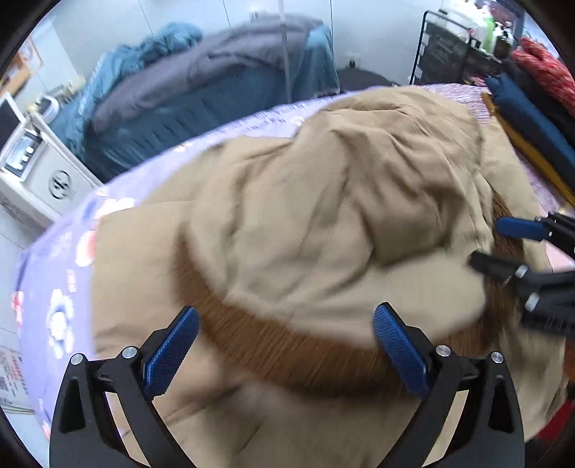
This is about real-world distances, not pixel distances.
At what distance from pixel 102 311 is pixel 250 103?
77.4 centimetres

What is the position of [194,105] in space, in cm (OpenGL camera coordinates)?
(-35.7, 53.2, -69.3)

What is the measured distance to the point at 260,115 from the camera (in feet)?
1.228

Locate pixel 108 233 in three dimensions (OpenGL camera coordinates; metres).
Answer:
(-0.208, 0.010, -0.198)

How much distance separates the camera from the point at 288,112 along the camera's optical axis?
1.209 ft

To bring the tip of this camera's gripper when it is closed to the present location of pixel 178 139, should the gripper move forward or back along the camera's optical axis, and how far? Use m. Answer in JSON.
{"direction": "forward", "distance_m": 0.755}

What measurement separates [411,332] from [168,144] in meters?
1.186

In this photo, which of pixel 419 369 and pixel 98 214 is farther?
pixel 98 214

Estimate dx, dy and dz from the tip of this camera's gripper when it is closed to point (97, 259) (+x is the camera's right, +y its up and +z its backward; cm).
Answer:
(-21.8, 1.5, -5.5)

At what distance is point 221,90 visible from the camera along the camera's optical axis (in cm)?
62.4

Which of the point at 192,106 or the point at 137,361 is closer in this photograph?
the point at 137,361

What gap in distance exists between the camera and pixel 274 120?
36.1 centimetres

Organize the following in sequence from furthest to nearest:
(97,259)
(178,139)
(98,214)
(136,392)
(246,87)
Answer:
1. (178,139)
2. (246,87)
3. (98,214)
4. (97,259)
5. (136,392)

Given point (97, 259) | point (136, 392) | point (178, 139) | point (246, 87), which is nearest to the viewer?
point (136, 392)

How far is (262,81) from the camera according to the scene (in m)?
0.585

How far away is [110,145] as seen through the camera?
36.19 inches

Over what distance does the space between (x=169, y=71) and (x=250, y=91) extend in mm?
389

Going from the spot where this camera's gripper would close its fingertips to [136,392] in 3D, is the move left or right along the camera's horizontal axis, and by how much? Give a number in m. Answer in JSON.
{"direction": "left", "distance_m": 0.049}

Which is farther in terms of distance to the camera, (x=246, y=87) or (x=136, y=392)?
(x=246, y=87)

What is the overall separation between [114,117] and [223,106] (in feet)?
2.067

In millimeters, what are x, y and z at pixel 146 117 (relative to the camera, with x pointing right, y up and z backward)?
(-640, 569, -748)

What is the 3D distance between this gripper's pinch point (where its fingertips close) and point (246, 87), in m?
0.748

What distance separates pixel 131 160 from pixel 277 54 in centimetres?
108.6

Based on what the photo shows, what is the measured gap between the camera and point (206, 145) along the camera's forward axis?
35.4cm

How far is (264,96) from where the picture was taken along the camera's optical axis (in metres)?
0.648

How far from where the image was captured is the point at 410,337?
0.081m

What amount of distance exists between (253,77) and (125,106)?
2.166 ft
